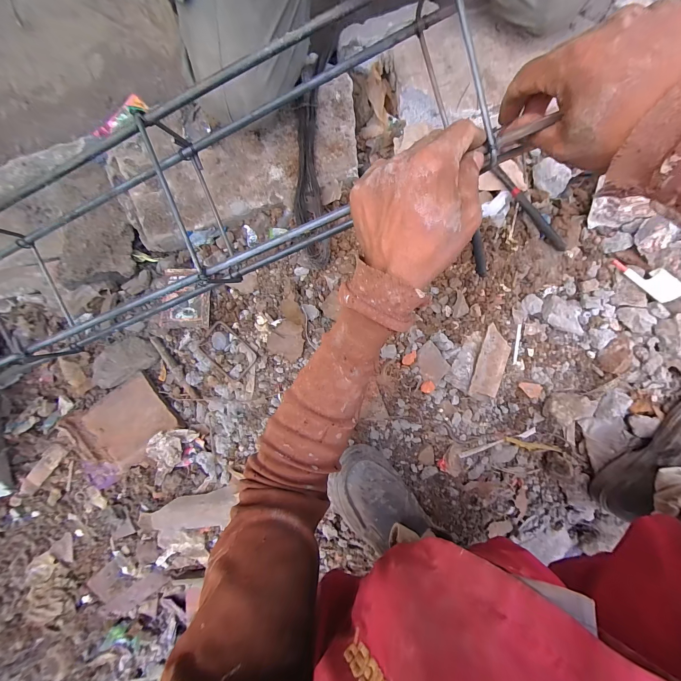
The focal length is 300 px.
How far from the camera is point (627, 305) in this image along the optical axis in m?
0.442

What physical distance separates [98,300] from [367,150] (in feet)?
1.810

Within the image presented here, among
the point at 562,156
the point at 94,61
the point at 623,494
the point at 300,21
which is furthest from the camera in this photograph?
the point at 94,61

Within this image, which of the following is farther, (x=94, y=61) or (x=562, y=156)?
(x=94, y=61)

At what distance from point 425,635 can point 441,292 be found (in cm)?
40.4

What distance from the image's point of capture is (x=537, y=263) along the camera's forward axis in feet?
1.484

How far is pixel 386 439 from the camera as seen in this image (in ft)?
1.546

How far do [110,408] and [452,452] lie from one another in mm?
562

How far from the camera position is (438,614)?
137 mm

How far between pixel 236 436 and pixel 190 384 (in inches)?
4.59

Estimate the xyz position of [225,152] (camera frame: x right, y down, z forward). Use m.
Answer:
(-0.184, -0.300, 0.474)

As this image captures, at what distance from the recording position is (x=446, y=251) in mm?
202

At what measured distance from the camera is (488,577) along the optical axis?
139mm

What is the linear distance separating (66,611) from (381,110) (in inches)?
41.93

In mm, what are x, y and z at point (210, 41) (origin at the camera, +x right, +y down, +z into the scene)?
(-152, -351, 347)

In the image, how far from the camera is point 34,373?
53.2 centimetres

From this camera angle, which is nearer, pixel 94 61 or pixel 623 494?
pixel 623 494

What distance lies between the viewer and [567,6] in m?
0.381

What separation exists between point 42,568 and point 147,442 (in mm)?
342

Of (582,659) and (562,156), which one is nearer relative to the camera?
(582,659)

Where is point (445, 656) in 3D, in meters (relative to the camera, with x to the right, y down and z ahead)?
(0.043, 0.130, 0.122)

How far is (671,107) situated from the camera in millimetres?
157

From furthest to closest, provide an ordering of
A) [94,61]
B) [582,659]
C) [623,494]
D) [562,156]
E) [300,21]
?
[94,61] > [623,494] > [300,21] > [562,156] > [582,659]
